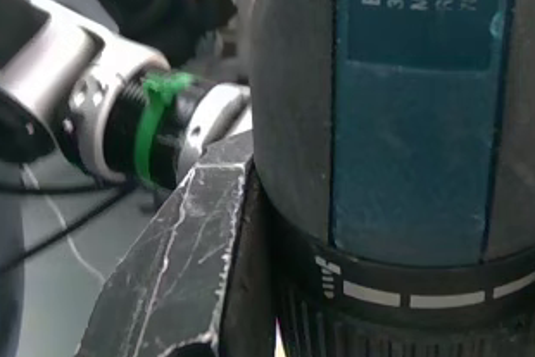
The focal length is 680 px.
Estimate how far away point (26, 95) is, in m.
0.307
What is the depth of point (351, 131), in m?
0.065
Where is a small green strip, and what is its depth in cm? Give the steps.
Pixel: (163, 88)
Edge pixels: (135, 170), (171, 73)
Size in pixels = sqrt((171 - 135)^2 + (170 - 73)^2) = 103 px
Real size: about 4.9 cm
Distance from the camera = focal length * real size / size in pixels = 680 * 4.9 / 103 = 32.3 cm
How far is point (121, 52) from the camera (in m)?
0.334
